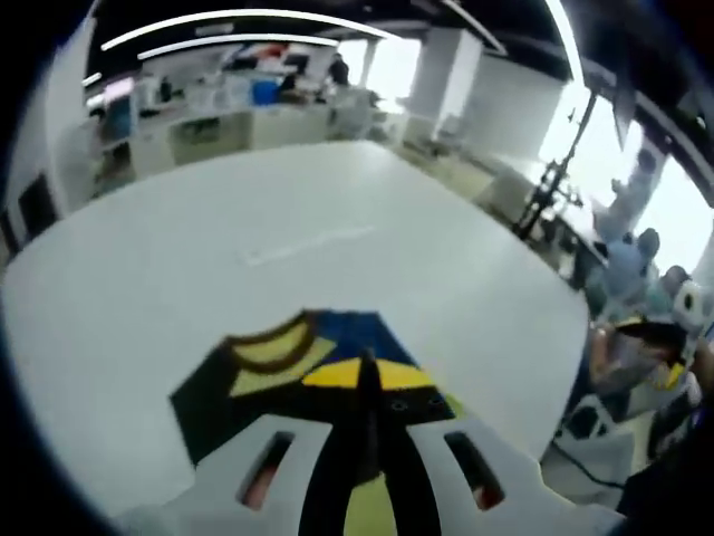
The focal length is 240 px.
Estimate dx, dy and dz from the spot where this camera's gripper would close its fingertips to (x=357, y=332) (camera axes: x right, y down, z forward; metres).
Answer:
(-0.009, 0.052, 0.212)

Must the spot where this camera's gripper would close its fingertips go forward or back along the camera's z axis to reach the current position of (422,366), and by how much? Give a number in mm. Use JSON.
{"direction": "forward", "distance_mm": 191}

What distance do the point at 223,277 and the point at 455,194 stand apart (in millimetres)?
772

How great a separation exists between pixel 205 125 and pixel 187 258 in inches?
178.60

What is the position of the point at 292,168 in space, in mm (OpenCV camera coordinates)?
(-238, -305, 707)

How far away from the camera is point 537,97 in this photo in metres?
2.615

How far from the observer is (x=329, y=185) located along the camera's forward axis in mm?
653

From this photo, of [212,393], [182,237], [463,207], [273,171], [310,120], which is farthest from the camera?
[310,120]

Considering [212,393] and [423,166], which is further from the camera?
[423,166]

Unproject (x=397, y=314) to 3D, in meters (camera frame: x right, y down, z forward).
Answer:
(0.052, 0.085, 0.378)

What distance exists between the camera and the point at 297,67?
3.383 meters

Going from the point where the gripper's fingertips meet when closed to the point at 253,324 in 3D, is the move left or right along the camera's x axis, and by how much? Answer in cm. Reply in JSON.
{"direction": "left", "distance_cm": 16.1}

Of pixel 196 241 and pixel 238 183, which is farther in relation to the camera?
pixel 238 183

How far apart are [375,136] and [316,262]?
2.170m

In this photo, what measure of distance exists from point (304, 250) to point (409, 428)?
41.3 cm

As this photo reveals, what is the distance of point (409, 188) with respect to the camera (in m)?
0.750

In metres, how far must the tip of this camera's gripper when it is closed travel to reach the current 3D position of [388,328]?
0.236

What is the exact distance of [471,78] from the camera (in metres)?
3.021

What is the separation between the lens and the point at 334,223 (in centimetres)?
52.1

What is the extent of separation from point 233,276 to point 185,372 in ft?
0.609

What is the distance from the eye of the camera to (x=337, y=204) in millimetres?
584

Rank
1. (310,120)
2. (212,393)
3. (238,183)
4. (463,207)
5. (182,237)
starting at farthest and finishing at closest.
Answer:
1. (310,120)
2. (463,207)
3. (238,183)
4. (182,237)
5. (212,393)

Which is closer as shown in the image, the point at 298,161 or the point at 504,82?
the point at 298,161

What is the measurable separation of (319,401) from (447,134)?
397.2 cm

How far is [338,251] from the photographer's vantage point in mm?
459

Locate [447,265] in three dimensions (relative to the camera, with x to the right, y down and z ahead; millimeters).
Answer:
(179, 7, 495)

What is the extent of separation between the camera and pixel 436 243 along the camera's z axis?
0.545m
